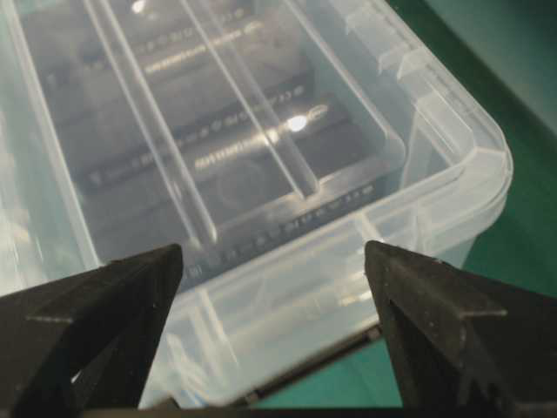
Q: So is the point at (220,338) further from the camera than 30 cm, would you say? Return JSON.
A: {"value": false}
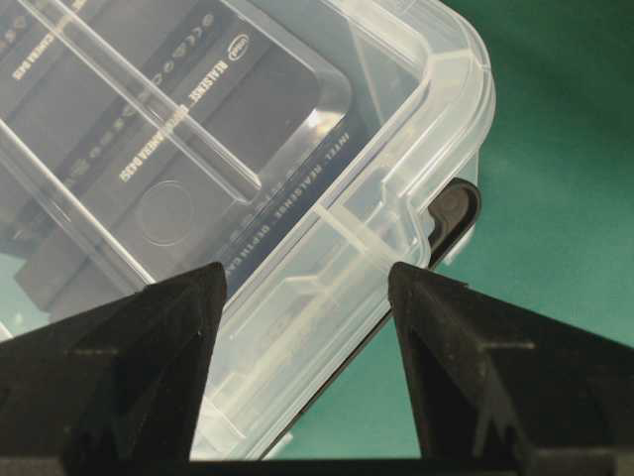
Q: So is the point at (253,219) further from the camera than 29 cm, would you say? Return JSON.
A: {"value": false}
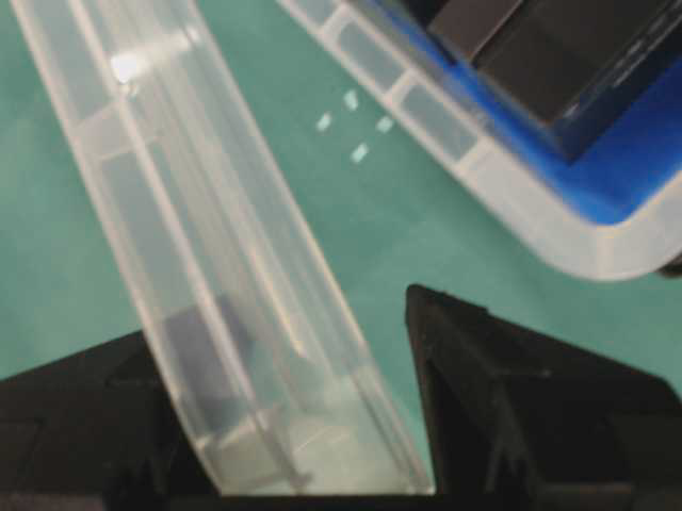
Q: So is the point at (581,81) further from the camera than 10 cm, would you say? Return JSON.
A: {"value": true}
